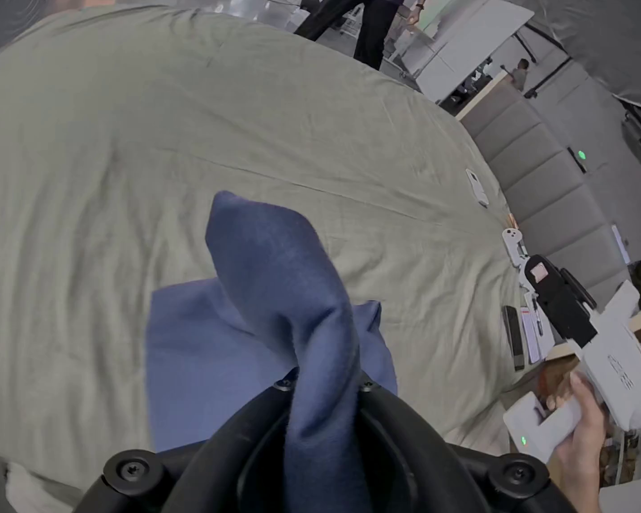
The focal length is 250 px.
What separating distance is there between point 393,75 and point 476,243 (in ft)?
10.62

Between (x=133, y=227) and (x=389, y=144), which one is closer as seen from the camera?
(x=133, y=227)

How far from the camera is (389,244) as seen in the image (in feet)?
1.29

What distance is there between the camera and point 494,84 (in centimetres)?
84.4

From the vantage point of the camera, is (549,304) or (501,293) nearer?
(549,304)

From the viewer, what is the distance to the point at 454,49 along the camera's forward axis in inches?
83.73

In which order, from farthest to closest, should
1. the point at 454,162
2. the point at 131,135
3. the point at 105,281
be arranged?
the point at 454,162
the point at 131,135
the point at 105,281

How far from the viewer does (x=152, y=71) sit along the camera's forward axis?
31.9cm

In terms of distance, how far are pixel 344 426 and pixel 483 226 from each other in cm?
72.4

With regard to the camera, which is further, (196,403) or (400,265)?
(400,265)

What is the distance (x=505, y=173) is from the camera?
2.754 ft

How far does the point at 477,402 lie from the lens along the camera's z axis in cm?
34.3

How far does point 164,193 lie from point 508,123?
4.051 feet

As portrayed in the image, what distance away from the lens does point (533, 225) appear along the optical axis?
0.73 m

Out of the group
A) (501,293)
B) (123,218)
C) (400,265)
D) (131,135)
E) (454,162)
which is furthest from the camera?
(454,162)

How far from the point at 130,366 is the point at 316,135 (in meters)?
0.44

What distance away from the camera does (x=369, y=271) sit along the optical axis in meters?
0.35

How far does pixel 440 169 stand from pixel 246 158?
543 millimetres

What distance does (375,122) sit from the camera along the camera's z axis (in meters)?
0.57

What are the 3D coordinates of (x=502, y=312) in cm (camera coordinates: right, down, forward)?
(42.8, 13.3, 49.2)

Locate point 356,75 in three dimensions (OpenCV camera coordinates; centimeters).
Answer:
(11.1, -58.2, 68.5)

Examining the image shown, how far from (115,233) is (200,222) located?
97 mm

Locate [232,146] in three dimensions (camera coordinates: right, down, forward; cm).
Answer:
(-12.6, -15.6, 32.8)
